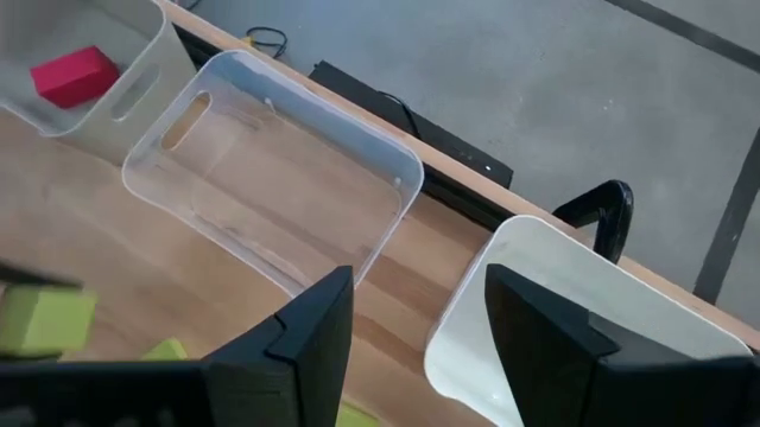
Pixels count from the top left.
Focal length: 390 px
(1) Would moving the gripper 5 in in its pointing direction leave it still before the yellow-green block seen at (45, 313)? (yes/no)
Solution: no
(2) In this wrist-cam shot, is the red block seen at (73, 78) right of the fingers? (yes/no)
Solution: no
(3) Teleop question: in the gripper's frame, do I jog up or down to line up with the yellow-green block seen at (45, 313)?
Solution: down
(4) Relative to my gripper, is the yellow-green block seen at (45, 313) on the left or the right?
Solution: left
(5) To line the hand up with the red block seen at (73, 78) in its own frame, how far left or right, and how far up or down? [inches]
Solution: left 12.2 and up 1.9
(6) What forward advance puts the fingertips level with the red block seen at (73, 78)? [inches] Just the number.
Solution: 11.3
